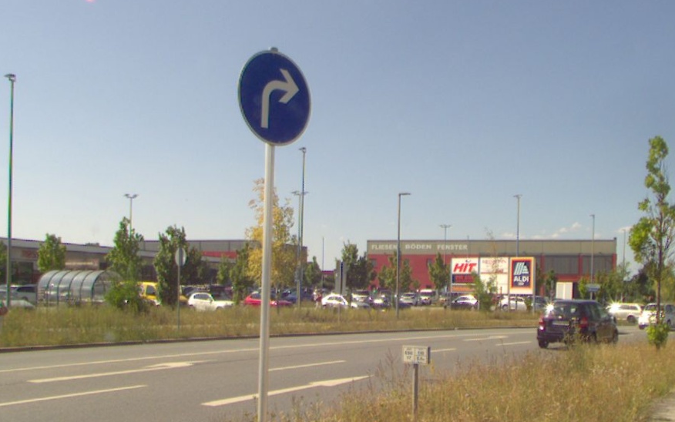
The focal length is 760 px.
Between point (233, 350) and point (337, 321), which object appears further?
point (337, 321)

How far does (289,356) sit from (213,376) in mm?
4298

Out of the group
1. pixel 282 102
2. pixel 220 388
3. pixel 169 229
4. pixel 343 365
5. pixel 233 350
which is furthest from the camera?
pixel 169 229

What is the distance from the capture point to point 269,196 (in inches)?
1542

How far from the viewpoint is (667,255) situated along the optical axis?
1974 centimetres

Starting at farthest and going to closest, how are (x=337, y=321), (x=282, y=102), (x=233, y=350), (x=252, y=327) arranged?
(x=337, y=321) > (x=252, y=327) > (x=233, y=350) > (x=282, y=102)

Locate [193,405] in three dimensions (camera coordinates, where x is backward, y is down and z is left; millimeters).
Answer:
(-9879, 2485, 1927)

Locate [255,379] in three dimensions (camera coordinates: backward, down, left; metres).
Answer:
(-12.88, 2.80, 1.42)

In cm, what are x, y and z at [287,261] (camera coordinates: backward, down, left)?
(-3840, 250, 255)

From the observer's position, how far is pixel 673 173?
20.1 meters

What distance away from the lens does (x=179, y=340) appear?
2244cm

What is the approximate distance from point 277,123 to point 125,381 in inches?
323

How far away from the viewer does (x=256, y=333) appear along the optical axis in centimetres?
2586

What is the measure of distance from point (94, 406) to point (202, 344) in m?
11.6

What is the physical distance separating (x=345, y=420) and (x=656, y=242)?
14.8 meters

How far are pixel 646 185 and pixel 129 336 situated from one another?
14692mm

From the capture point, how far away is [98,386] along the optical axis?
11325mm

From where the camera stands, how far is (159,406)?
9.74 m

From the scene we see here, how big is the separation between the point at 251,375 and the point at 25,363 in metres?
4.79

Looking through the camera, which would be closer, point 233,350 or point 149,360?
point 149,360

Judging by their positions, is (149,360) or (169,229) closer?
(149,360)

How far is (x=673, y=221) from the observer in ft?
65.0

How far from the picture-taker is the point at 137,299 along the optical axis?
30.2 m
